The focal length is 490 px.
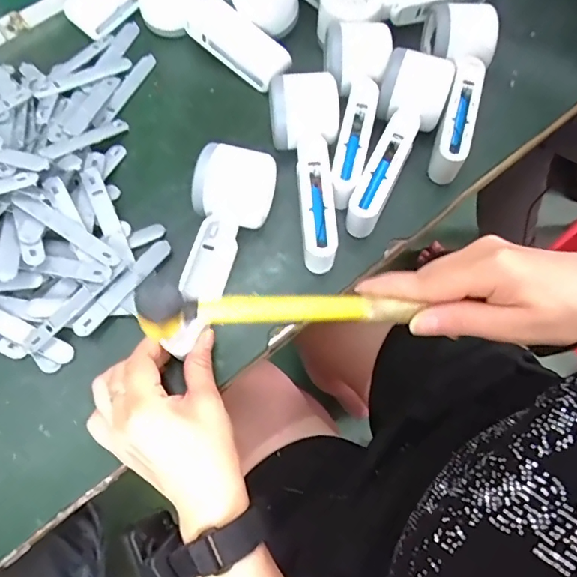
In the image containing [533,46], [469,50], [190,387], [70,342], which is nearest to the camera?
[190,387]

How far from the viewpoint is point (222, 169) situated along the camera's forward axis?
37.6 cm

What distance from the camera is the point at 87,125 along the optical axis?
1.389 ft

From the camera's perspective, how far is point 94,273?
0.37 m

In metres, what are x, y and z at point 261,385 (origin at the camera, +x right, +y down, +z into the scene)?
(-0.029, 0.103, 0.520)

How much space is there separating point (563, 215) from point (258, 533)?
1272mm

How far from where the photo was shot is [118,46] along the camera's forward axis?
0.48 metres

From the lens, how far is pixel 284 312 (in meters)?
0.28

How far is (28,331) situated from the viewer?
1.190 feet

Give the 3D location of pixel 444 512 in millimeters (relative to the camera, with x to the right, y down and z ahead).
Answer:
(79, 113, 248)

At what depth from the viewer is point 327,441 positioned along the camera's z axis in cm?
52.7

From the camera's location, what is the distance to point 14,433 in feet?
1.15

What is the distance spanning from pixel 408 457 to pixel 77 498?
0.31 m

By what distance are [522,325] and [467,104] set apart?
0.731 ft

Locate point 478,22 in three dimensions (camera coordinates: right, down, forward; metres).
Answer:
(0.162, -0.227, 0.419)

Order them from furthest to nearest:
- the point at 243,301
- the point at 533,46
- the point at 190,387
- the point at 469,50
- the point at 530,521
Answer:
the point at 533,46 > the point at 469,50 > the point at 190,387 > the point at 243,301 > the point at 530,521

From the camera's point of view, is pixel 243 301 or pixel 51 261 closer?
pixel 243 301

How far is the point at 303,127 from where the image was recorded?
39.2 centimetres

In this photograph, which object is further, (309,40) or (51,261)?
(309,40)

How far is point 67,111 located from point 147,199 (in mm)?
106

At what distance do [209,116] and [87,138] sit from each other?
0.363ft

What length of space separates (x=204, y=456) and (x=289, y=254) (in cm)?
17.1

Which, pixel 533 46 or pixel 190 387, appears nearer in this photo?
pixel 190 387
